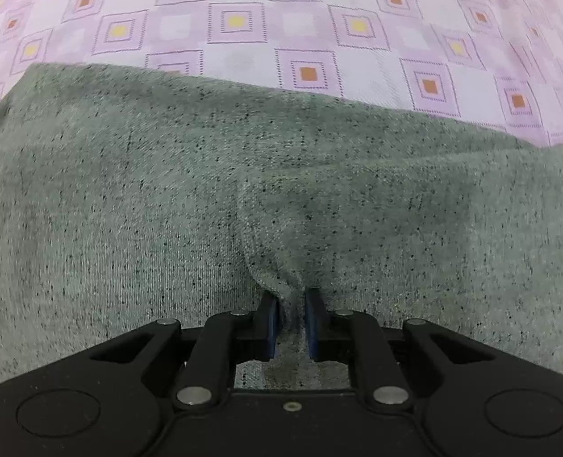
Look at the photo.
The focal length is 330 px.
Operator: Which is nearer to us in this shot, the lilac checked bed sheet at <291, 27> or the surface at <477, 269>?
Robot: surface at <477, 269>
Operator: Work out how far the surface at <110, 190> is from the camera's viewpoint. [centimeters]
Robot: 14.0
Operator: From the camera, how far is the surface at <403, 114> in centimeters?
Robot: 15.3
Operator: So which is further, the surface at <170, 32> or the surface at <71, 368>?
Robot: surface at <170, 32>
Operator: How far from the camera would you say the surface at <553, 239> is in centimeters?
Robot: 15.0
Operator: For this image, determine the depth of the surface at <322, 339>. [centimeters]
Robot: 9.6
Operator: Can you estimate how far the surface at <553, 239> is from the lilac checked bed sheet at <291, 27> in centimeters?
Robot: 20.5
